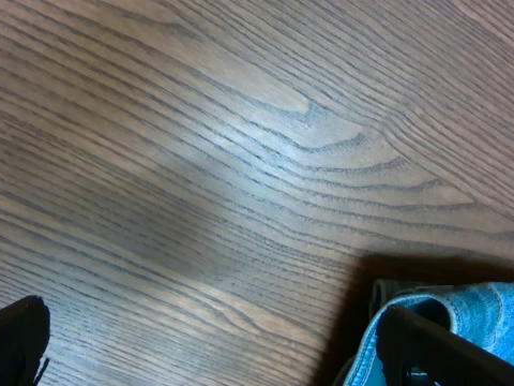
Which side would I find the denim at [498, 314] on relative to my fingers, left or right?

Right.

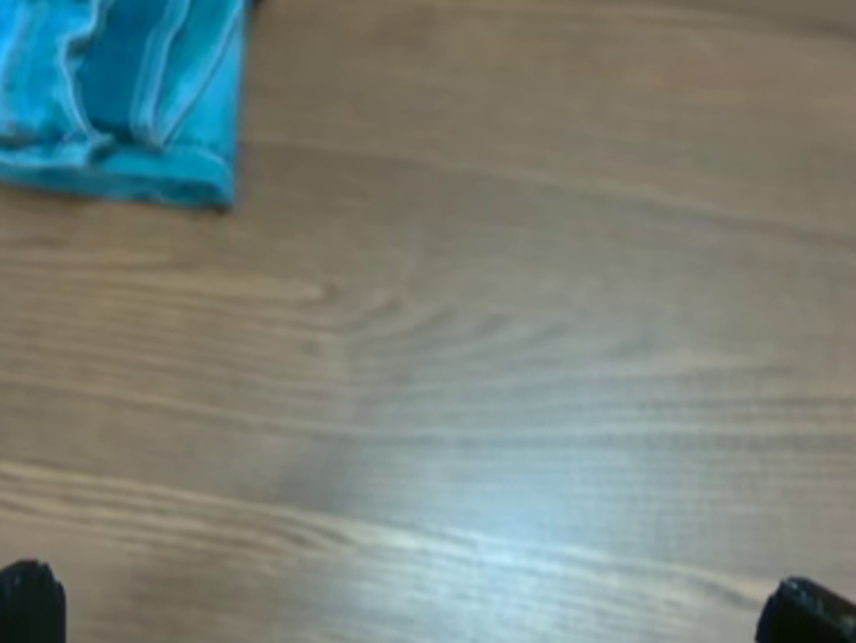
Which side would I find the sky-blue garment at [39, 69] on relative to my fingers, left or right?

Left.

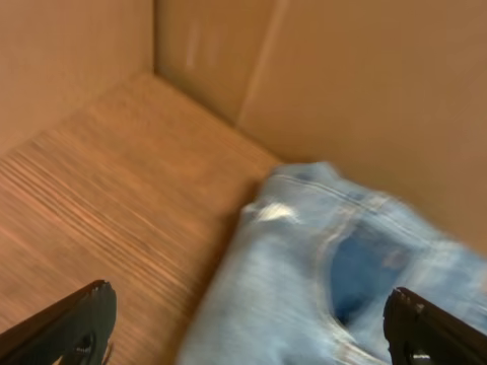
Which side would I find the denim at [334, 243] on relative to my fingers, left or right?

Right.

